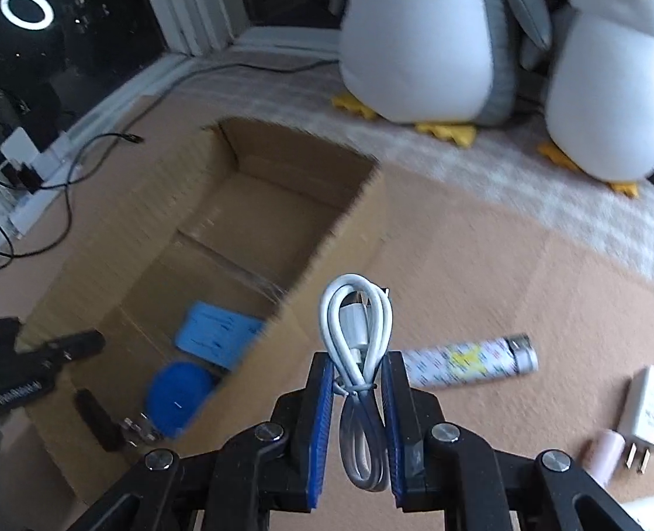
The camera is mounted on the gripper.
Find the depth of the spot at pixel <566, 530>. Measure in cm. A rough figure will do.
Answer:
4 centimeters.
Find the depth of the white plug-in wall charger seen at <648, 409>. Measure in cm. A rough figure will do.
Answer:
13 centimeters.
Find the depth of the spot at pixel <568, 273>. Measure in cm. A rough figure will do.
Answer:
21 centimeters.
Find the depth of the spot at pixel <579, 279>. Measure in cm. A rough figure will do.
Answer:
21 centimeters.
